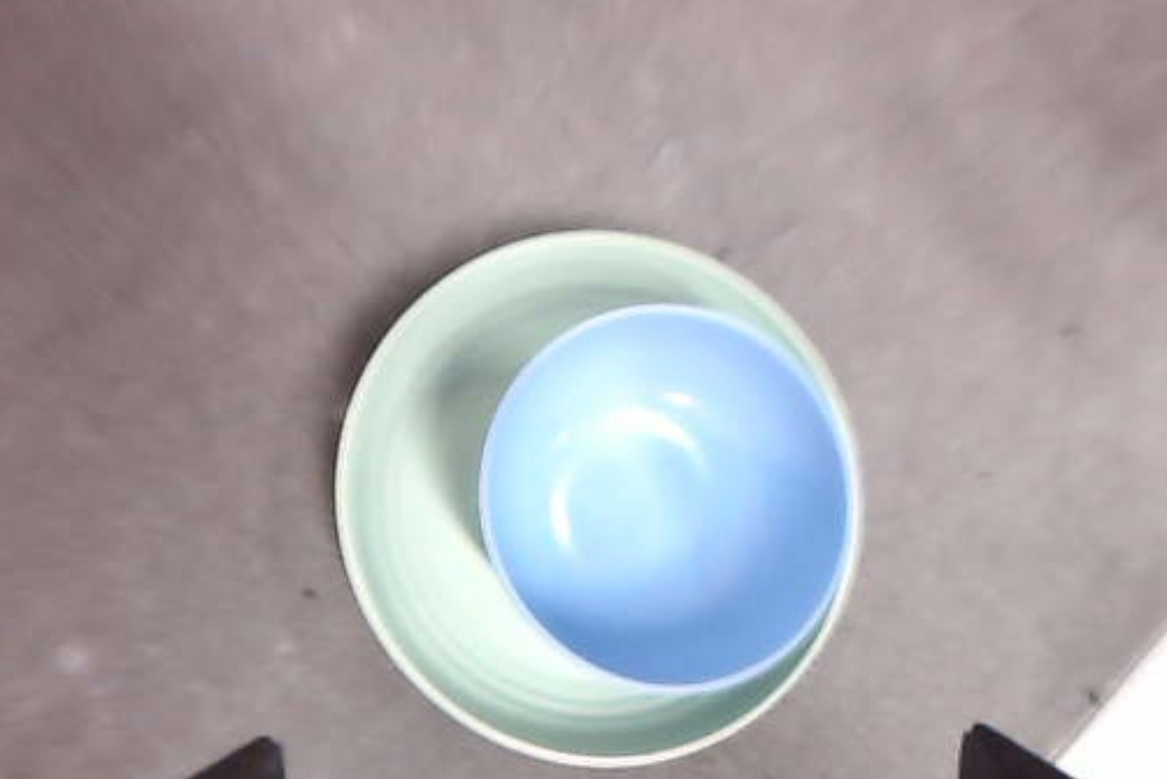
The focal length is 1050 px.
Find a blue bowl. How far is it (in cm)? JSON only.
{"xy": [668, 482], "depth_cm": 41.8}
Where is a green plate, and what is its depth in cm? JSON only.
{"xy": [435, 601], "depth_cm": 39.1}
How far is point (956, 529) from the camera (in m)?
0.45
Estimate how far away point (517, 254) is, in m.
0.40
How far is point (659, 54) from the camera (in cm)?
44.7
